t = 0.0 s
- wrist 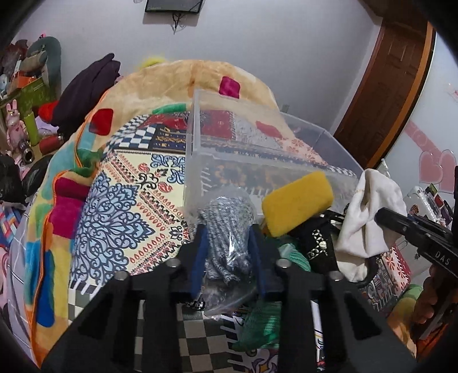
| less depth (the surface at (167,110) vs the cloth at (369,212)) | cloth at (369,212) |
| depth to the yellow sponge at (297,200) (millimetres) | 136 |
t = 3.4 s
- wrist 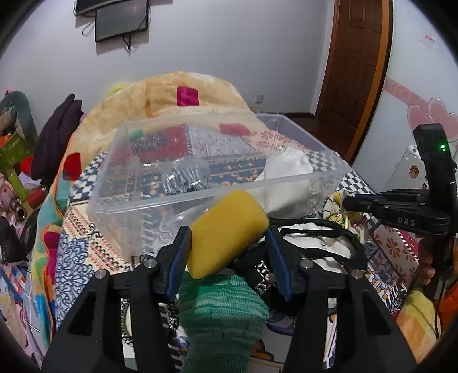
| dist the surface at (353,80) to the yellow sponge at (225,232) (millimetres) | 2101 |
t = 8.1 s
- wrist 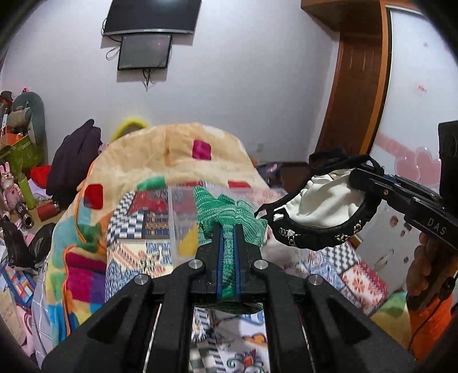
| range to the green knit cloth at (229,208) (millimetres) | 143 |
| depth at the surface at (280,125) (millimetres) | 1843 |
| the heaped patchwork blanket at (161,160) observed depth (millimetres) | 635 |
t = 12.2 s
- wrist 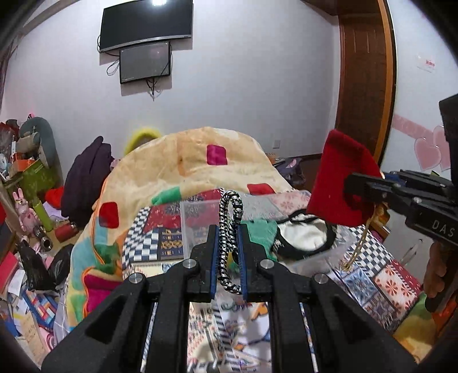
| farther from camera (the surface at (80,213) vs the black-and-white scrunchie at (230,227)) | surface at (80,213) |
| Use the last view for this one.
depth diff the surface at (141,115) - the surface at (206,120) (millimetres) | -223 |
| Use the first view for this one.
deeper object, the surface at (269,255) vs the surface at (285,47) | surface at (285,47) |
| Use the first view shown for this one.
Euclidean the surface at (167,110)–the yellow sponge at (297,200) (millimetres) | 425 |
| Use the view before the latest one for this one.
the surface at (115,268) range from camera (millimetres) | 211 |
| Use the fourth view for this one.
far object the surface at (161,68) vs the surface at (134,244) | surface at (161,68) |
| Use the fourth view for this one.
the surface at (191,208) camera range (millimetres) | 290 |
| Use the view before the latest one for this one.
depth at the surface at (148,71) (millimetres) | 1059 |
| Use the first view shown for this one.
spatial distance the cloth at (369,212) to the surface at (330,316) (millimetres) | 135 |
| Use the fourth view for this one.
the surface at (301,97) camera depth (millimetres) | 1618 |
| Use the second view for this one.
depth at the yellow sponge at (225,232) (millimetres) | 109 |
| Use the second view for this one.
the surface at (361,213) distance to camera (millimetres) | 180 |
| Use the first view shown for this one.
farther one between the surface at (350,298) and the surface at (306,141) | surface at (306,141) |
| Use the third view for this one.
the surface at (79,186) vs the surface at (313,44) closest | surface at (79,186) |
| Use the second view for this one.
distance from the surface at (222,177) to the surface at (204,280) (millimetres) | 151 |
